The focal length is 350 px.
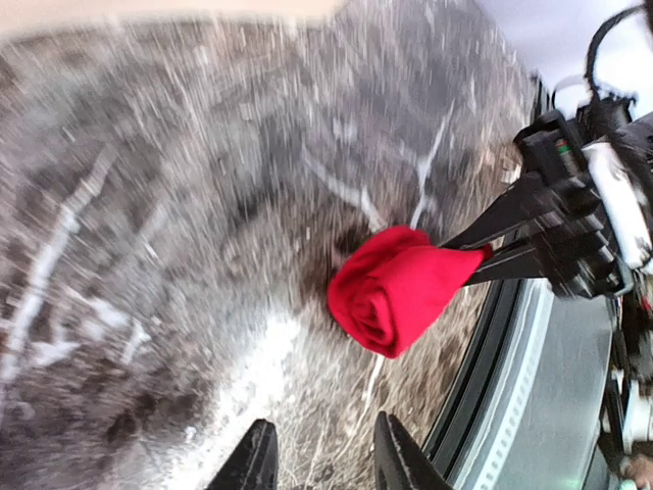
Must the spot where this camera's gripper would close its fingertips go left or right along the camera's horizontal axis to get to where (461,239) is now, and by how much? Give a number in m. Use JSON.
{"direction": "right", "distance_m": 0.072}

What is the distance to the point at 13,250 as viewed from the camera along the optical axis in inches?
3.96

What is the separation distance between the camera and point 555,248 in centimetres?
14.0

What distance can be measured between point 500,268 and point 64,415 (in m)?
0.207

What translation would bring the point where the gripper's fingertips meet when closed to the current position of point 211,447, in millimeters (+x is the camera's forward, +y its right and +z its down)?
(40, -48, 36)

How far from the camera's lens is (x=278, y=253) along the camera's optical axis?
0.166m

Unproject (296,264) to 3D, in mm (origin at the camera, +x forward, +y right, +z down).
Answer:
(170, -10, 9)

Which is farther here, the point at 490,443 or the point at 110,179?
the point at 490,443

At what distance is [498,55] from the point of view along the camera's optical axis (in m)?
0.399

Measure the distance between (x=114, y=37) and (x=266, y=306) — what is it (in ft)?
0.509

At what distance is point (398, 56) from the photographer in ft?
0.827

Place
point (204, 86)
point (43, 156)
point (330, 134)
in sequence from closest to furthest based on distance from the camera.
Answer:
point (43, 156)
point (204, 86)
point (330, 134)

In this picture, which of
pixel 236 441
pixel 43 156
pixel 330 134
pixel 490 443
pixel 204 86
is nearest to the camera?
pixel 43 156

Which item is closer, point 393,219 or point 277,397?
point 277,397

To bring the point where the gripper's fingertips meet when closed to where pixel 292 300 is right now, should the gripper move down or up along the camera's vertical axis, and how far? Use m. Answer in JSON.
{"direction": "up", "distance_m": 0.026}

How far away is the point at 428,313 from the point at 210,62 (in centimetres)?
16.7

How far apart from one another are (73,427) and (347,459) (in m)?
0.136

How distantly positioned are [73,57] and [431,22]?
0.330 meters

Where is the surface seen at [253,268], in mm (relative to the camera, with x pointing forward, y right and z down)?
(157, -29, 10)

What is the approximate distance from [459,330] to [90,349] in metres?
0.226

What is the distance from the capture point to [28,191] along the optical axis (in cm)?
10.6

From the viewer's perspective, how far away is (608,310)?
536 mm

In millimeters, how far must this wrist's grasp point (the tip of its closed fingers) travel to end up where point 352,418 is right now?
93

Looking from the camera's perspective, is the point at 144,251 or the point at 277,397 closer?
the point at 144,251

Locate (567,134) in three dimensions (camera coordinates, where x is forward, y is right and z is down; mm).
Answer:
(128, 115, -52)

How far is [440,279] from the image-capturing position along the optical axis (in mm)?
157

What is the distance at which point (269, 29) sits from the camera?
0.186 metres
